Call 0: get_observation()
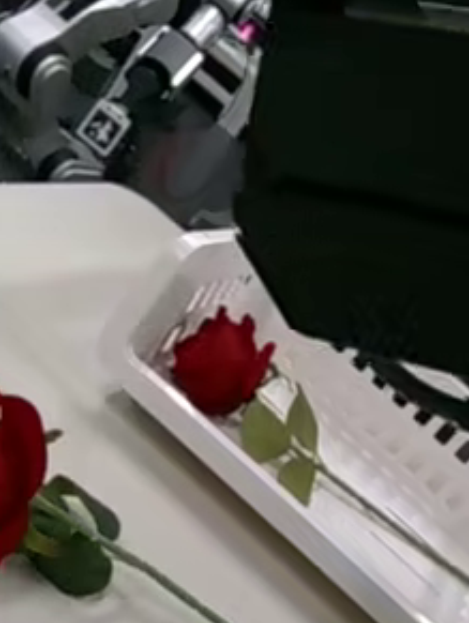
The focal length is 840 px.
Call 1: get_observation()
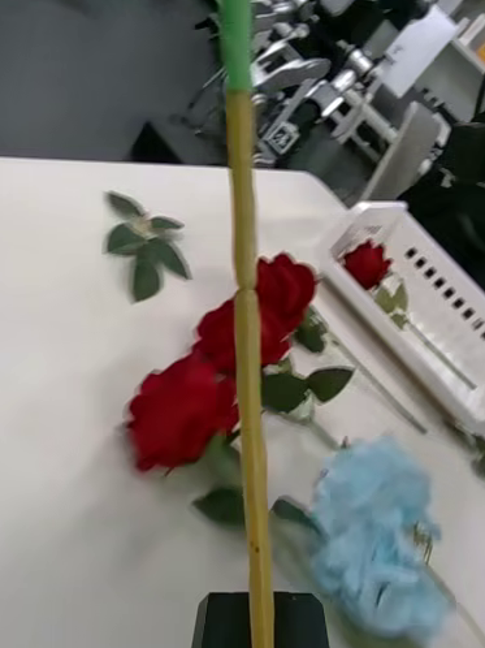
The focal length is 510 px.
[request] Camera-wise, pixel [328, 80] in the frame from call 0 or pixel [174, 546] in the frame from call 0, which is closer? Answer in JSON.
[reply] {"value": "pixel [328, 80] in the frame from call 0"}
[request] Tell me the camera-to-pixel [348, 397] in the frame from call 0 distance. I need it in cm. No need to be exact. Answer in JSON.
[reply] {"value_cm": 77}
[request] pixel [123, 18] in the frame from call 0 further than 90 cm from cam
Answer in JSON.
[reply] {"value": true}
